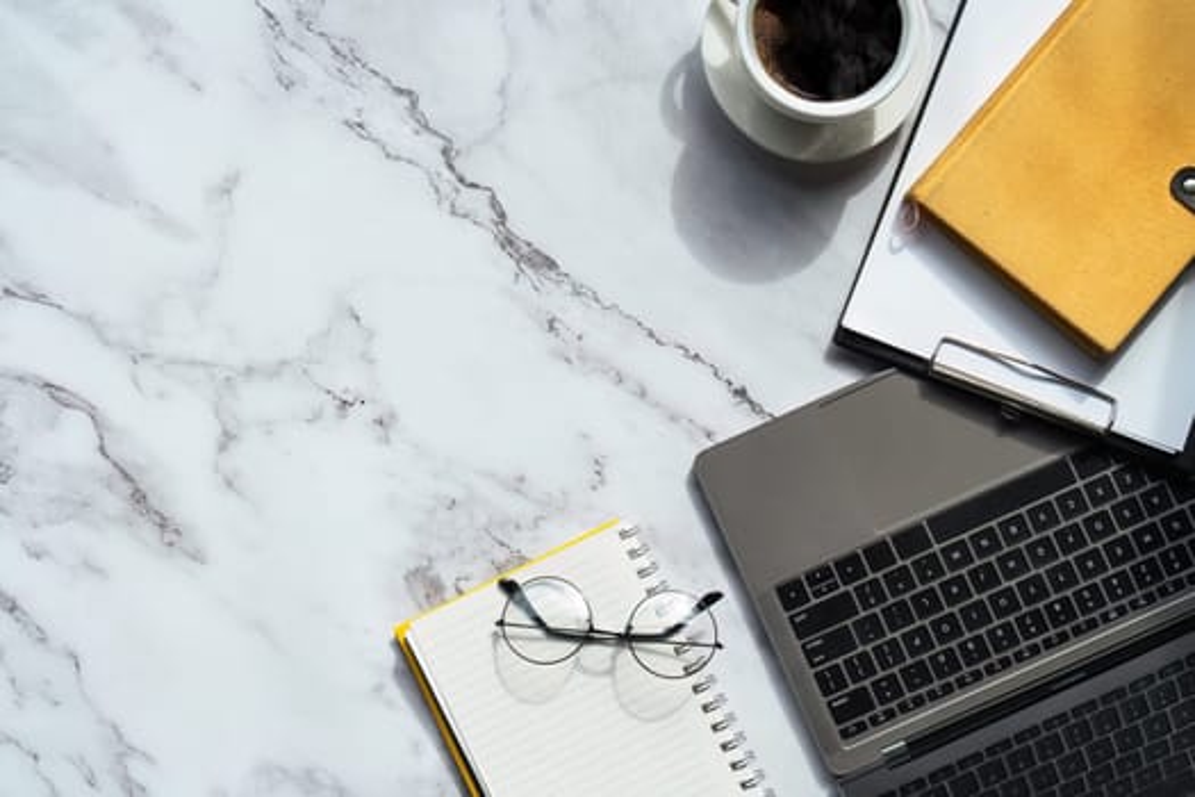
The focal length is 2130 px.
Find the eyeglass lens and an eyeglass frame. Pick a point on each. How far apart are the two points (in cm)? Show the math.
Eyeglass lens: pixel (668, 638), depth ≈ 131.0 cm
Eyeglass frame: pixel (606, 634), depth ≈ 131.2 cm
Difference in the image plane ≈ 3.8 cm
Depth difference = 131.2 − 131.0 = 0.2 cm
Total distance = √(difference in the image plane² + depth difference²) = √(3.8² + 0.2²) = 3.8 cm
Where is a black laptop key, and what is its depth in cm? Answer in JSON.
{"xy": [1000, 502], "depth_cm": 129.7}
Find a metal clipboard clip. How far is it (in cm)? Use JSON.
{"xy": [1023, 383], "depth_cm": 129.2}
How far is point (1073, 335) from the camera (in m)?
1.27
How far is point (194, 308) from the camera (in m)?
1.33
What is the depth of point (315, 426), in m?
1.33
